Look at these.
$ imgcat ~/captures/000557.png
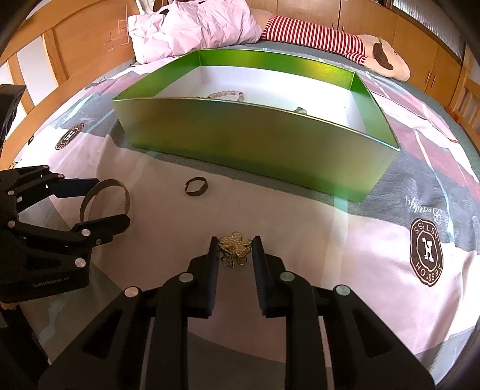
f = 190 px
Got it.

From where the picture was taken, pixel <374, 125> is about 13.7 cm away.
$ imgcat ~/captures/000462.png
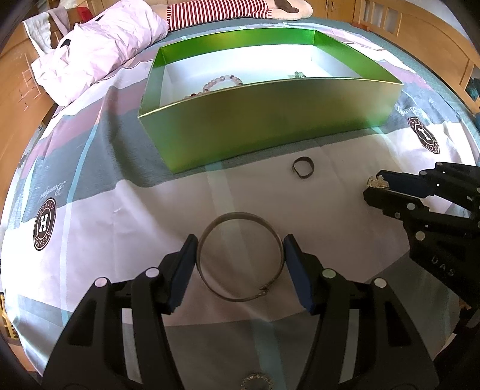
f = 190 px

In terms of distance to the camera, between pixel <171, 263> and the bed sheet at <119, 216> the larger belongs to the bed sheet at <119, 216>.
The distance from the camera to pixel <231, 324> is 10.2 cm.
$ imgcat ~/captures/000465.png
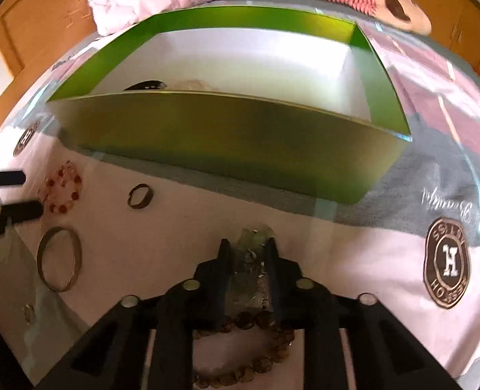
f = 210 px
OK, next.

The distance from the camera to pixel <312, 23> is 17.4 cm.
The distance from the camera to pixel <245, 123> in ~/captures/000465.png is 9.6 cm.
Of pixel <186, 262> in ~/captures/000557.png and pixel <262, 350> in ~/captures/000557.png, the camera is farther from pixel <186, 262> in ~/captures/000557.png.
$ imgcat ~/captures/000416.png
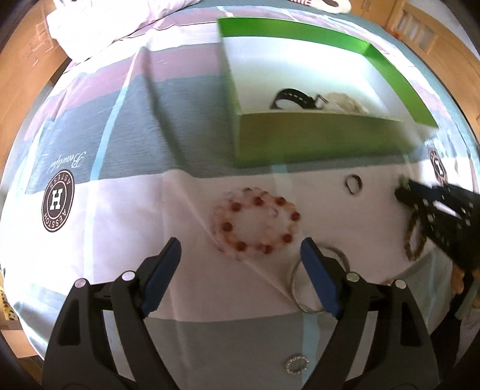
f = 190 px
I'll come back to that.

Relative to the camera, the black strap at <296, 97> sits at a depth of 18.6 cm.
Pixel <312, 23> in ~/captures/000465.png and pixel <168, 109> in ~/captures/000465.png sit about 21.3 cm from each other.
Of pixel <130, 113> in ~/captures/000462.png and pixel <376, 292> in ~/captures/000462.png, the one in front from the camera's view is pixel <376, 292> in ~/captures/000462.png.
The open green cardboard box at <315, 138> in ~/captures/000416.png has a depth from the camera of 13.3 cm.
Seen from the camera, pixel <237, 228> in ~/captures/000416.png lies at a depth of 14.8 cm.
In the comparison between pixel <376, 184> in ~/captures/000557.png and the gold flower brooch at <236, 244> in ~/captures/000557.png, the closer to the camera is the gold flower brooch at <236, 244> in ~/captures/000557.png.
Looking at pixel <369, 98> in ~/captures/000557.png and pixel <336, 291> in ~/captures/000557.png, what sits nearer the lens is pixel <336, 291> in ~/captures/000557.png.
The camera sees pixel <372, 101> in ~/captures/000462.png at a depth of 14.3 cm.
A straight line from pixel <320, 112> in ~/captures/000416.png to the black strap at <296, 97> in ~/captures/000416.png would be 10.1 cm long.
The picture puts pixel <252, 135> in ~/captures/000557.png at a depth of 13.7 cm.
